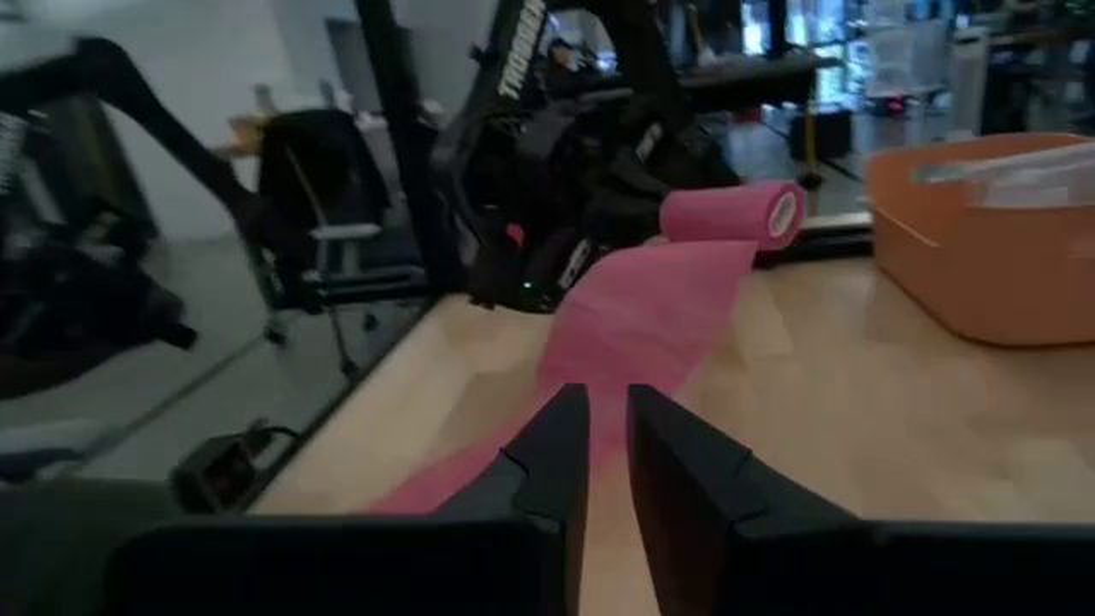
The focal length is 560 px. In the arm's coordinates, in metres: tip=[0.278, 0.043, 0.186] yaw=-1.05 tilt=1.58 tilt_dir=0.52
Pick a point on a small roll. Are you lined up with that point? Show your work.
Small roll: pixel (755, 213)
Where the gripper would land, going straight down: below the image
Gap right in the image ~ 0.108 m
Gap up in the image ~ 0.236 m
Image right, in the arm's axes = (cos(yaw), sin(yaw)) = (cos(-1.05), sin(-1.05)) = (0.498, -0.867)
Image up, in the arm's axes = (-sin(yaw), cos(yaw)) = (0.867, 0.498)
Move = gap right * image right + gap up * image up = 0.108 * (0.498, -0.867) + 0.236 * (0.867, 0.498) = (0.258, 0.024) m
Target = tip + move = (0.278, 0.043) + (0.258, 0.024) = (0.536, 0.067) m
Length of the move = sqrt(0.258**2 + 0.024**2) = 0.259 m
Lined up (within 0.02 m)? 0.259 >= 0.02, so no
